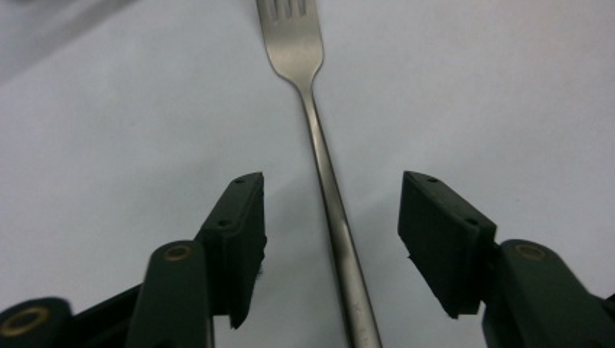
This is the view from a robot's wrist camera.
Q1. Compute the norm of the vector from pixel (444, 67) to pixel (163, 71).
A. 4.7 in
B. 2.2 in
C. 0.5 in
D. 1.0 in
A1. A

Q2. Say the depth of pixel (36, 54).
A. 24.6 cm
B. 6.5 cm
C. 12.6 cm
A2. C

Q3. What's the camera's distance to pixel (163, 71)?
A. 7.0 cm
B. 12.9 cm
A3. B

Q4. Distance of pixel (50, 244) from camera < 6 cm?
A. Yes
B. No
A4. B

